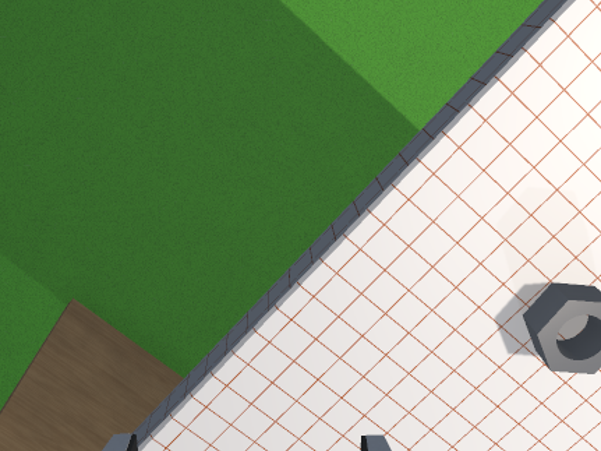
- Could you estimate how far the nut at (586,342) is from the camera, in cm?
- Approximately 34.5 centimeters.
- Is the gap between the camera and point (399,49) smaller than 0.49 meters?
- no
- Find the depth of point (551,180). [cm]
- Depth: 32.5 centimeters.
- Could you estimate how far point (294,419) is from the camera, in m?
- About 0.363 meters from the camera.
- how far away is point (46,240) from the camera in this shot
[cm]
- 124.8 centimeters.
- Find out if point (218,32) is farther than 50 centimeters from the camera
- yes
